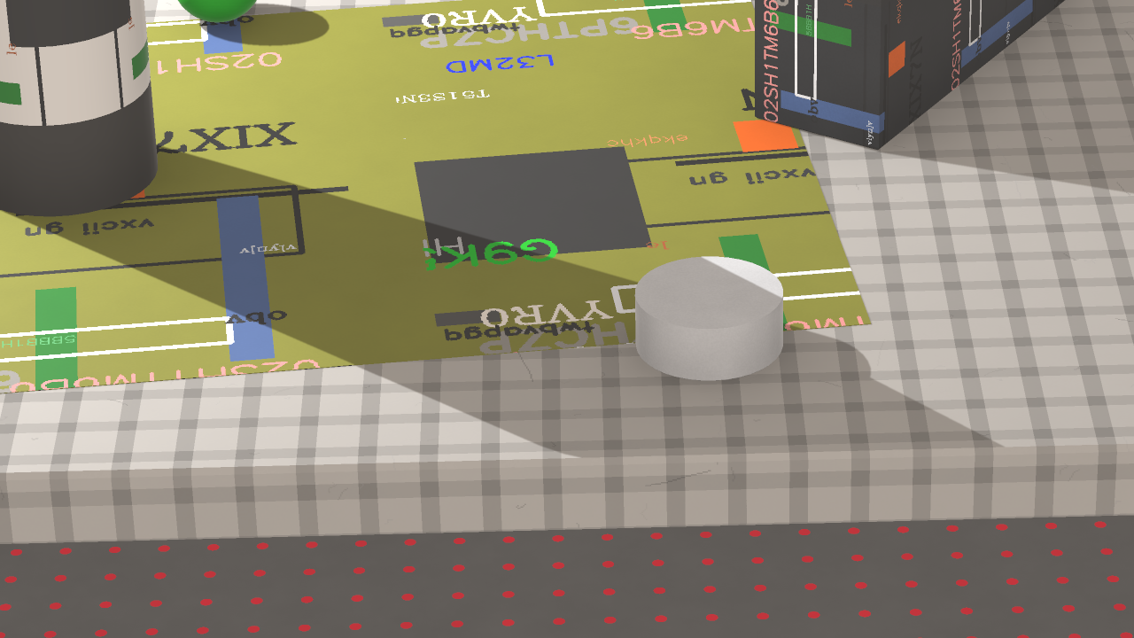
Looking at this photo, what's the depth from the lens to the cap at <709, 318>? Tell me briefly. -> 4.7 feet, roughly.
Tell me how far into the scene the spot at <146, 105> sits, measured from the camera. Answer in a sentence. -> The spot at <146, 105> sits about 5.1 feet away.
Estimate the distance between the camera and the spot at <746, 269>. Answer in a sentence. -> Its depth is about 4.8 feet.
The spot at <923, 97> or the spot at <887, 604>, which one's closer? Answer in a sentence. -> It's the spot at <923, 97>.
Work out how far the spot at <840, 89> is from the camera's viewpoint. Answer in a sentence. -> The camera is 5.2 feet from the spot at <840, 89>.
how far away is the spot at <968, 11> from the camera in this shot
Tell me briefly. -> Estimated at 5.3 feet.
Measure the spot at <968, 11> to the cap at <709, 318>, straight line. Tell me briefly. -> roughly 0.9 feet
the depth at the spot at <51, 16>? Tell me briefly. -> Estimated at 5.0 feet.
